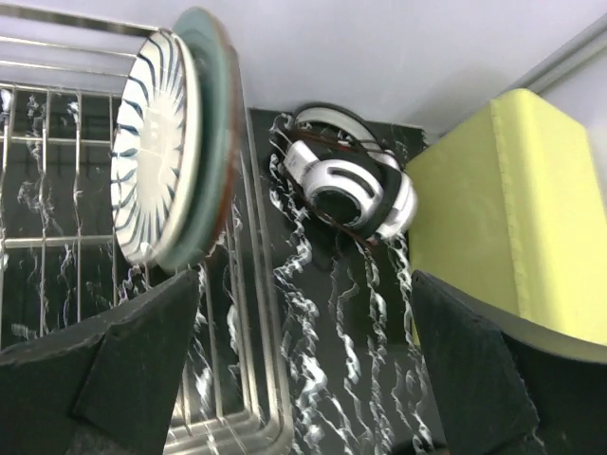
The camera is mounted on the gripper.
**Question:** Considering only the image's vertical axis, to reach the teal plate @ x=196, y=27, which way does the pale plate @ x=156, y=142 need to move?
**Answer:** Up

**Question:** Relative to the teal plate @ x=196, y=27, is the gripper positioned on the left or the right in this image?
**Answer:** Right

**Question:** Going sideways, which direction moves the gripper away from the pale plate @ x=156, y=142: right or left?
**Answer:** Right

